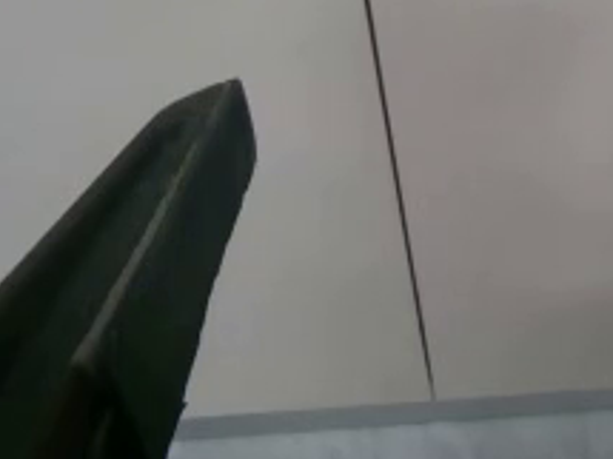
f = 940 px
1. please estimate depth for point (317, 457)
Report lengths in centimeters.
About 76.6 centimeters from the camera.
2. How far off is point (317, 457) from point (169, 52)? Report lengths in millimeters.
The distance is about 426 millimeters.
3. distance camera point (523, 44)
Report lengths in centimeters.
Point (523, 44) sits about 41.3 centimeters away.
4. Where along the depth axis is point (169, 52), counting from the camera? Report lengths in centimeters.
It's roughly 43.5 centimeters from the lens.
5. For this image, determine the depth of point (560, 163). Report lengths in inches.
About 18.3 inches.
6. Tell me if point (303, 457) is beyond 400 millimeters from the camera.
yes
